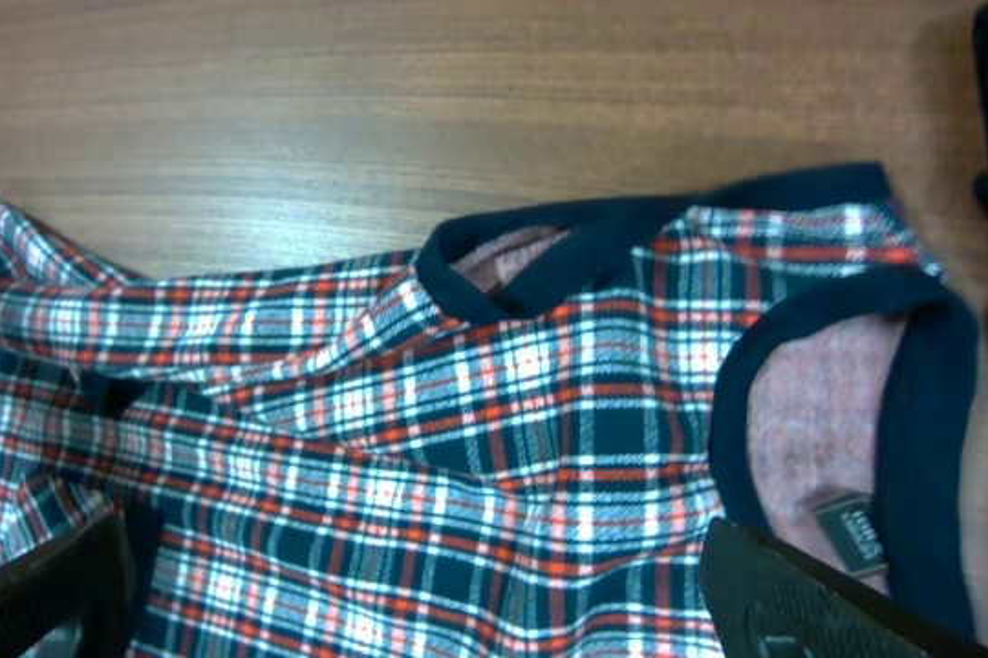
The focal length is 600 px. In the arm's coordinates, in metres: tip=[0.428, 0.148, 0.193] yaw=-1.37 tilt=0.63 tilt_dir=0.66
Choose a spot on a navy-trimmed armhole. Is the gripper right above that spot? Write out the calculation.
Navy-trimmed armhole: pixel (930, 390)
Going straight down, the gripper lands at: (555, 457)
Gap right in the image ≈ 0.144 m
Gap up in the image ≈ 0.028 m
Image right, in the arm's axes = (cos(yaw), sin(yaw)) = (cos(-1.37), sin(-1.37)) = (0.199, -0.980)
Image up, in the arm's axes = (-sin(yaw), cos(yaw)) = (0.980, 0.199)
Move = gap right × image right + gap up × image up = 0.144 × (0.199, -0.980) + 0.028 × (0.980, 0.199) = (0.056, -0.136) m
New position = tip + move = (0.428, 0.148) + (0.056, -0.136) = (0.484, 0.012) m
Distance to move = √(0.056² + (-0.136)²) = 0.147 m
Lined up (within 0.02 m)? 0.147 ≥ 0.02, so no
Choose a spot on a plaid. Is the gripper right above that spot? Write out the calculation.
Plaid: pixel (421, 474)
Going straight down, the gripper lands at: (555, 457)
Gap right in the image ≈ -0.071 m
Gap up in the image ≈ -0.013 m
Image right, in the arm's axes = (cos(yaw), sin(yaw)) = (cos(-1.37), sin(-1.37)) = (0.199, -0.980)
Image up, in the arm's axes = (-sin(yaw), cos(yaw)) = (0.980, 0.199)
Move = gap right × image right + gap up × image up = -0.071 × (0.199, -0.980) + (-0.013) × (0.980, 0.199) = (-0.027, 0.067) m
New position = tip + move = (0.428, 0.148) + (-0.027, 0.067) = (0.401, 0.215) m
Distance to move = √((-0.027)² + 0.067²) = 0.072 m
Lined up (within 0.02 m)? 0.072 ≥ 0.02, so no
